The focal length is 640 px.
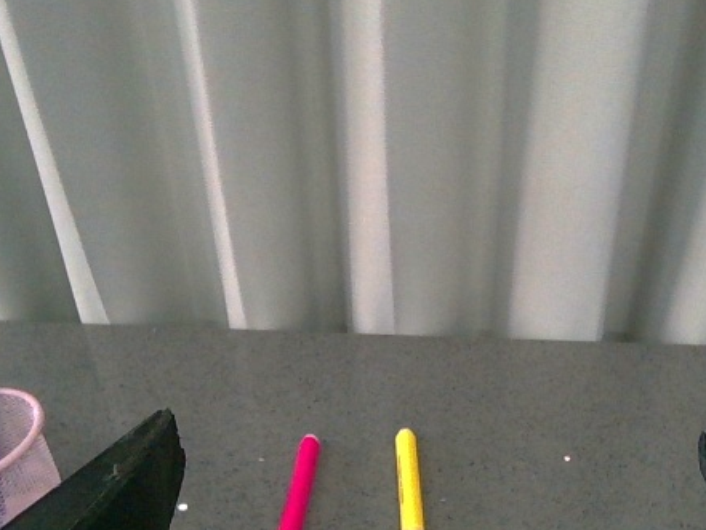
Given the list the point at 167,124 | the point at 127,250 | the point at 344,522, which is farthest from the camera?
the point at 127,250

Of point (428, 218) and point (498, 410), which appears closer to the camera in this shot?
point (498, 410)

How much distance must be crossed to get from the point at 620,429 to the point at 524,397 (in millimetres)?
83

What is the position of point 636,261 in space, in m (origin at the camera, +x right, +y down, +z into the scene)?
(0.279, -0.003, 0.616)

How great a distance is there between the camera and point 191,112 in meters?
0.590

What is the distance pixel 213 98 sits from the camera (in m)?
0.541

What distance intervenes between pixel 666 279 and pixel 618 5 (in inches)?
10.79

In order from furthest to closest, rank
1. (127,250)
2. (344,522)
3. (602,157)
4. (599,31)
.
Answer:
(127,250) > (602,157) > (599,31) > (344,522)

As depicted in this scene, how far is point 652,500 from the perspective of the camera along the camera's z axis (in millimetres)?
440

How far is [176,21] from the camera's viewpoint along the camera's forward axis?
53.0 centimetres

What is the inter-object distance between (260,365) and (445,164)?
0.842 feet

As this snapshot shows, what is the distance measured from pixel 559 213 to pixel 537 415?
0.177 m

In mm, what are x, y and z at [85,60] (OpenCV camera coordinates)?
(-231, -177, 566)

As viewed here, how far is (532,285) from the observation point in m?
0.607

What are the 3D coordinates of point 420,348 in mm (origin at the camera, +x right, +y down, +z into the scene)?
(67, 83, 627)

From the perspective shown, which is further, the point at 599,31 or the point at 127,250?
the point at 127,250

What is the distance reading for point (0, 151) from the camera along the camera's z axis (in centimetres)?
65.0

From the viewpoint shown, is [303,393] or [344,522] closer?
[344,522]

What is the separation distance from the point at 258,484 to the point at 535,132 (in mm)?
365

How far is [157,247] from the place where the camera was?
67.8 centimetres

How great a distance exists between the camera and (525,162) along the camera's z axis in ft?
1.843

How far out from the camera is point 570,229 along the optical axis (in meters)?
0.561

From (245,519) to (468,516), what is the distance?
0.157m
